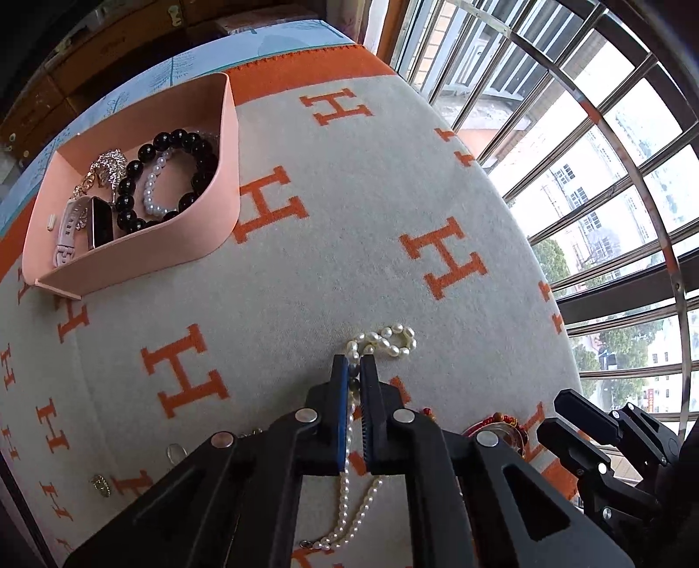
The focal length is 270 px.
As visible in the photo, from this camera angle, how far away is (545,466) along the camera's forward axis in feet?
0.464

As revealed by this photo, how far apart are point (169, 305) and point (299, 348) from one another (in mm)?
86

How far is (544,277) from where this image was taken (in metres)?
0.177

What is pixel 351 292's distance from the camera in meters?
0.155

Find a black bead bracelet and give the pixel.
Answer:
[175, 140]

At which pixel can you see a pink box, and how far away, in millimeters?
(219, 206), 125 millimeters

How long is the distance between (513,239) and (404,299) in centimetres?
10.9

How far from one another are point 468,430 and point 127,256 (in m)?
0.231

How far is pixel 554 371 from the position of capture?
0.161 m

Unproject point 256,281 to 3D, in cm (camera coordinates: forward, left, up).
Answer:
(14.9, 5.3, 0.9)

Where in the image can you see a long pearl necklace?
[385, 339]

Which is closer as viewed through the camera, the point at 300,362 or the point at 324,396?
the point at 324,396

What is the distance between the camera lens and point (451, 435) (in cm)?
7.2

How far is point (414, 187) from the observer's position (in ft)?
0.578

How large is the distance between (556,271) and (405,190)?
116.9 centimetres

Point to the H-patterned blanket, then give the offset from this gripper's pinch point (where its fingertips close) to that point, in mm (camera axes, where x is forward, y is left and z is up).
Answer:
[332, 227], offset (31, 9, 77)

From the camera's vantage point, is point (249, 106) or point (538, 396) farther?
point (249, 106)

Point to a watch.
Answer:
(98,221)

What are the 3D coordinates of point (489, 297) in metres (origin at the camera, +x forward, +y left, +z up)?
(0.166, -0.097, -0.001)

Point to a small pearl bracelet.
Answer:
(148,192)

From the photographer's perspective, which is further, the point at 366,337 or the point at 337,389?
the point at 366,337

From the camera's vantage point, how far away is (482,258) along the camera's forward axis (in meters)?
0.171

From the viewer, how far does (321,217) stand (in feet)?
0.532
